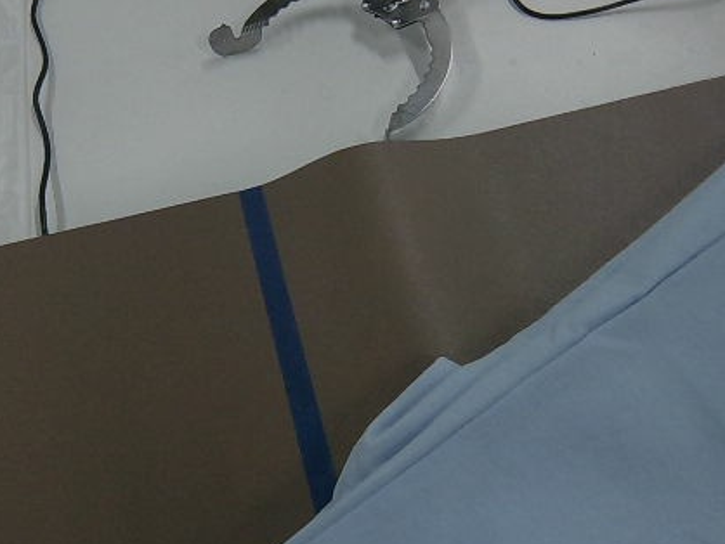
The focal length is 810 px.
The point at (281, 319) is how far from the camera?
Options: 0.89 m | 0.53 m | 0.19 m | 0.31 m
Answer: 0.31 m
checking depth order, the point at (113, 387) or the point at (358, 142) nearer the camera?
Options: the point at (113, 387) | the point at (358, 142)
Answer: the point at (113, 387)
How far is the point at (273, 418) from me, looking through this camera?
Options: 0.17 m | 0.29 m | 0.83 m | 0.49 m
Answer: 0.29 m
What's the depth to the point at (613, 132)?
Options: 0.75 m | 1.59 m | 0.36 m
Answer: 0.36 m
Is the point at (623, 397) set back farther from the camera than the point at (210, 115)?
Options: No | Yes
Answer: No
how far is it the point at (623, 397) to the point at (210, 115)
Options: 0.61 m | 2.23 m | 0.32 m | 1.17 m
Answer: 0.32 m
